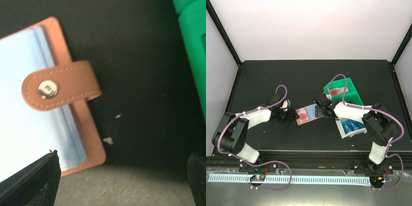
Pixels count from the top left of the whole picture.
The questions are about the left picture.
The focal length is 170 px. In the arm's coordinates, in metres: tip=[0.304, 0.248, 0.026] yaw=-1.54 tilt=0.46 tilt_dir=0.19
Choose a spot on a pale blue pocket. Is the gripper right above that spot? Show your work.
Pale blue pocket: at (22, 124)
Spot straight below the gripper: (126, 153)
Error right in the image ≈ -0.068 m
Error up in the image ≈ 0.019 m
Image right, in the arm's axes = (cos(yaw), sin(yaw)) = (cos(-1.54), sin(-1.54)) = (0.031, -1.000)
Image up, in the arm's axes = (-sin(yaw), cos(yaw)) = (1.000, 0.031)
Move = error right * image right + error up * image up = -0.068 * (0.031, -1.000) + 0.019 * (1.000, 0.031) = (0.017, 0.069) m
Goal = tip + move = (0.304, 0.248) + (0.017, 0.069) = (0.321, 0.317) m
Length of the move = sqrt(0.017^2 + 0.069^2) = 0.071 m
Lined up (within 0.02 m)? 0.071 >= 0.02, so no
